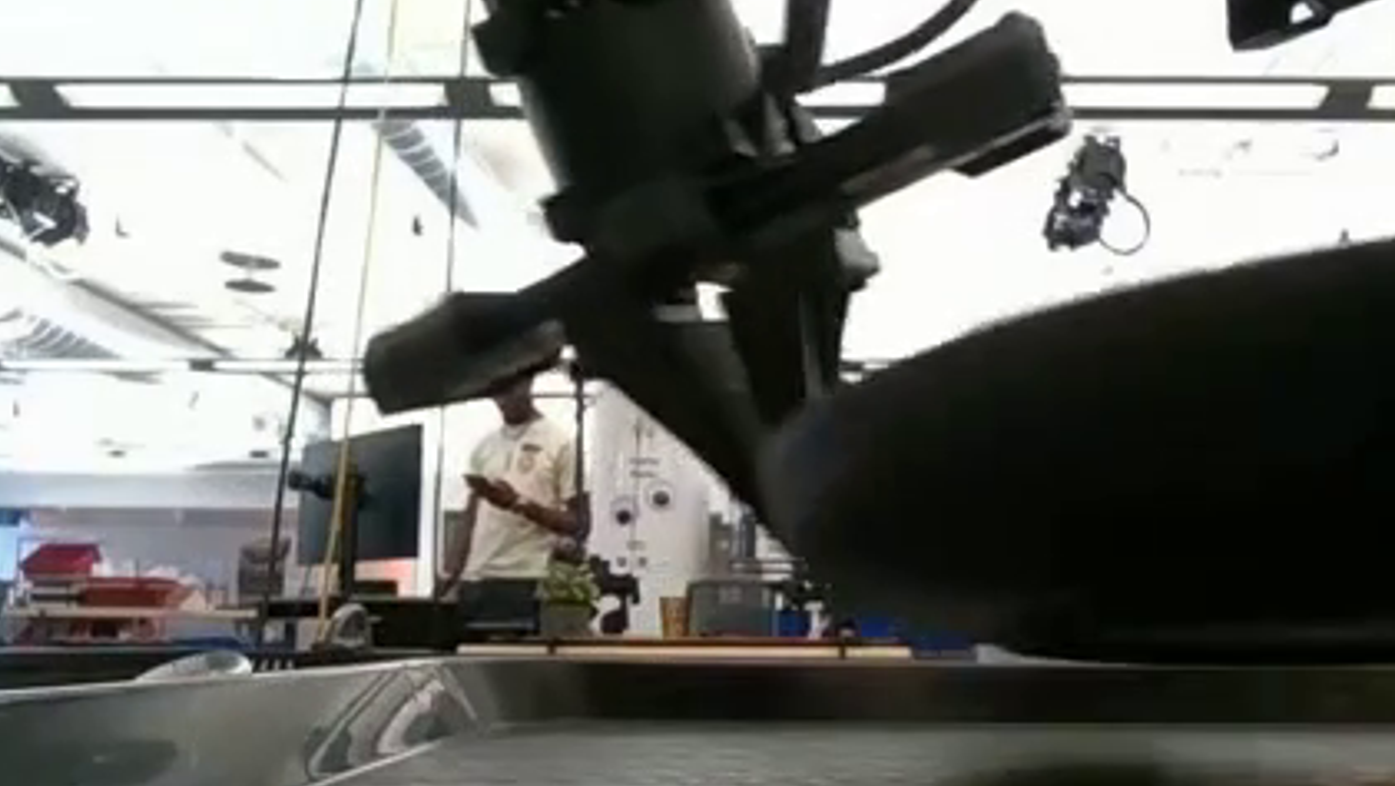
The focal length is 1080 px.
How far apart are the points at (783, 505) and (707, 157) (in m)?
0.083
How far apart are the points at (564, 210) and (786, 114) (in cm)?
6.7
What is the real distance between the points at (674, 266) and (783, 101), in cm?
5.3
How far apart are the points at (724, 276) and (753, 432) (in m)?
0.093
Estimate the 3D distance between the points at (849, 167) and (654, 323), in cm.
5.9
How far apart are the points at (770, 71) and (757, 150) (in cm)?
4.4
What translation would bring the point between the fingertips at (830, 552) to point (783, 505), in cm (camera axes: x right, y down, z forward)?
-1.2, -1.2, -1.1
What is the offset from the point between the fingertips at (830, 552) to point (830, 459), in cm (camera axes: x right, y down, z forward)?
0.0, -2.3, -1.0
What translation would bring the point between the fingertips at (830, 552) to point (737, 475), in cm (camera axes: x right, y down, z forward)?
-2.3, -1.9, -1.3
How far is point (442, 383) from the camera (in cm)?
26.6
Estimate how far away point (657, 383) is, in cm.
25.5
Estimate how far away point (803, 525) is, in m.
0.269
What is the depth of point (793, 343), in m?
0.245
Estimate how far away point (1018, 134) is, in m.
0.268
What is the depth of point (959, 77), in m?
0.217
